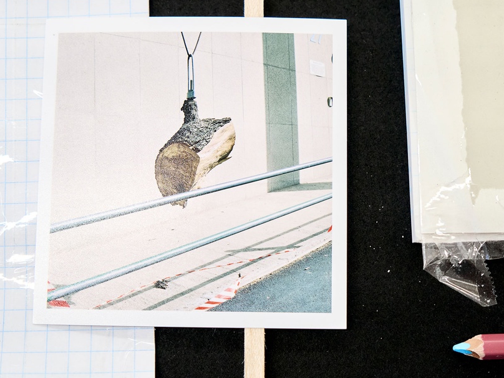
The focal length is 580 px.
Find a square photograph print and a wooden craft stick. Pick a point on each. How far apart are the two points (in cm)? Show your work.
Square photograph print: at (193, 173), depth ≈ 18.4 cm
Wooden craft stick: at (255, 373), depth ≈ 18.0 cm
Offset in the image plane ≈ 6.5 cm
Depth offset = 18.4 − 18.0 = 0.4 cm
Straight-line distance = √(offset in the image plane² + depth offset²) = √(6.5² + 0.4²) = 6.5 cm
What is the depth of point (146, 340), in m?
0.184
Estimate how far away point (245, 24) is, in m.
0.186
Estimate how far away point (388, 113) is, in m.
0.190
